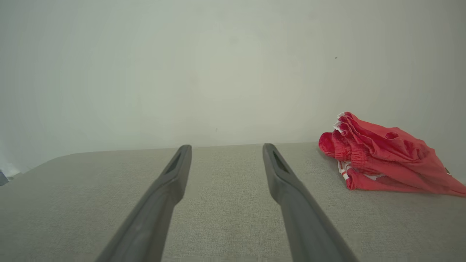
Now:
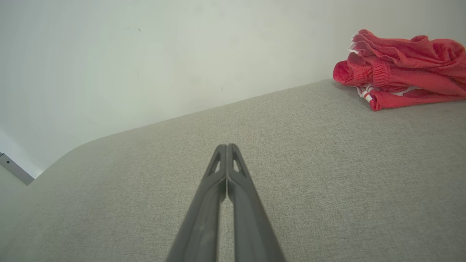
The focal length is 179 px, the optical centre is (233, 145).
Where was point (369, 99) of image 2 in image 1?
[346, 177]
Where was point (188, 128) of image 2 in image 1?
hidden
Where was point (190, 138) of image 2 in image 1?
hidden
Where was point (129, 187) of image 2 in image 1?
[103, 223]
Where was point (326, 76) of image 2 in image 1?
[313, 139]
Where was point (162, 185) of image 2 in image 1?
hidden
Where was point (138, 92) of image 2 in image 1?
[137, 116]
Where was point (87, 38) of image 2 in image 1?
[102, 58]
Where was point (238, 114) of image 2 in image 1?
[227, 162]
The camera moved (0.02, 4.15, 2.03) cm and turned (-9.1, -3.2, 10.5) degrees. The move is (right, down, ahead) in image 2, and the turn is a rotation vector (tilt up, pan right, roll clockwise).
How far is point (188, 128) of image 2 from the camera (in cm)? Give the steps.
In image 1: hidden, so can't triangulate
Estimated depth ~ 39.0 cm
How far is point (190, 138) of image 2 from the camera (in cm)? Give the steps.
In image 1: hidden, so can't triangulate
Estimated depth ~ 34.6 cm
